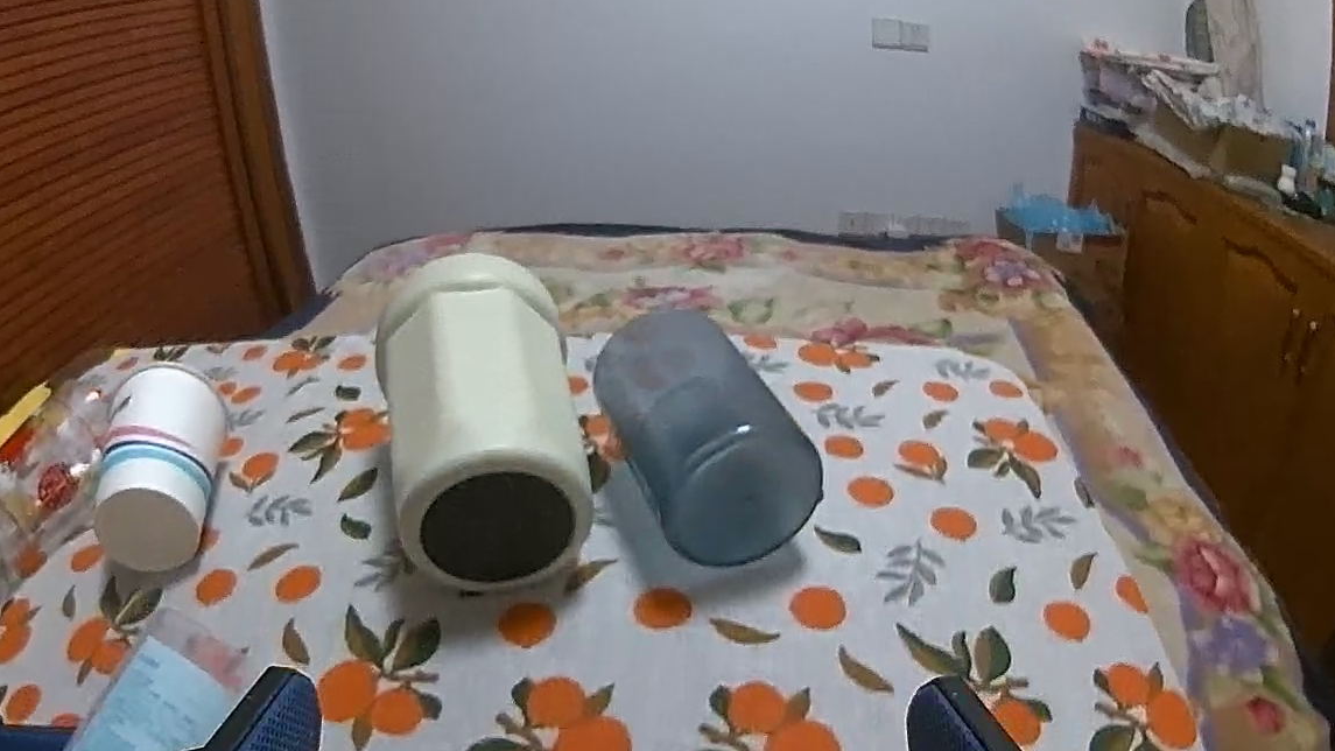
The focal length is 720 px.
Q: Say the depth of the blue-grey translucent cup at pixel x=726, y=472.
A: It's 9 inches away.
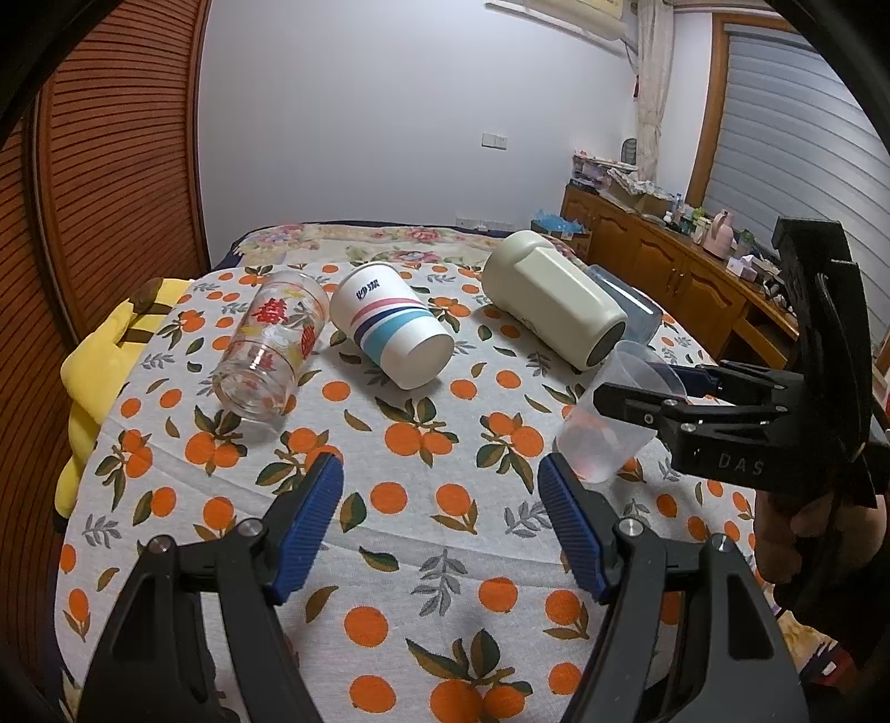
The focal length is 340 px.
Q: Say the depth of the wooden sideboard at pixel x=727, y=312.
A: It's 40 inches away.
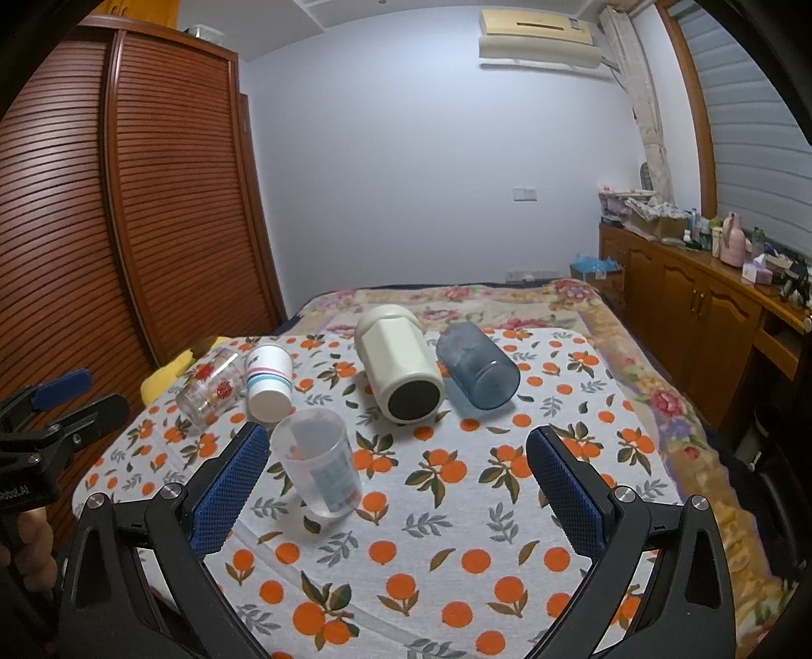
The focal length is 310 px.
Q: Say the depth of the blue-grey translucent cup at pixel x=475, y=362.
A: It's 13 inches away.
